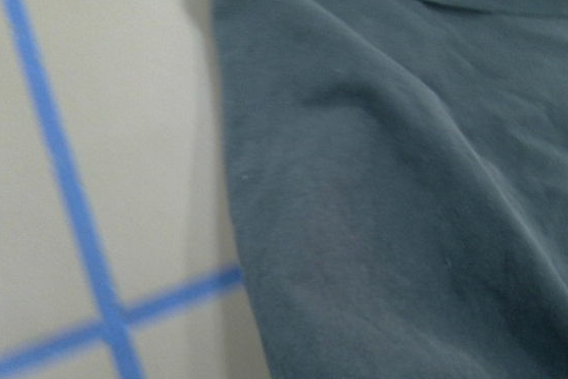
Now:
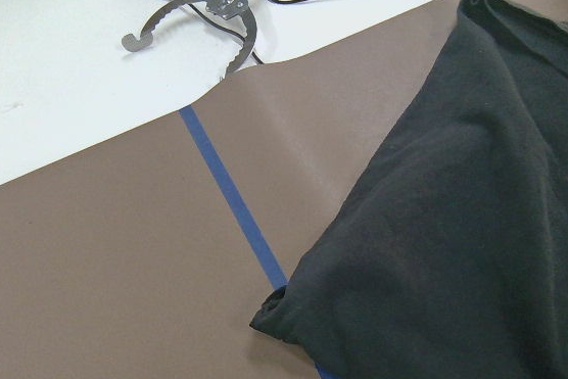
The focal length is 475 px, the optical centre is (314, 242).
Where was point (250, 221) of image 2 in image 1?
out of view
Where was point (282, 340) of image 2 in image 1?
out of view
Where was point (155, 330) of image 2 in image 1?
out of view
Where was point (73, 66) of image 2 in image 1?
out of view
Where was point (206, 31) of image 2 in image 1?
out of view
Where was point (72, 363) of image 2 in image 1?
out of view
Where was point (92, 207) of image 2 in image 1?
out of view
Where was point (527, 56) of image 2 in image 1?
out of view
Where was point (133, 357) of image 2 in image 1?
out of view
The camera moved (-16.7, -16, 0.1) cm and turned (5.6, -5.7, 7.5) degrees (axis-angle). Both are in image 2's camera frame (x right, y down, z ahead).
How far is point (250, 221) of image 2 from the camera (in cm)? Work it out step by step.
In image 1: out of view, so can't triangulate
Depth by eye ≈ 31.6 cm
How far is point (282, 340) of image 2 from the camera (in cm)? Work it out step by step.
In image 1: out of view, so can't triangulate
Depth by eye ≈ 28.1 cm
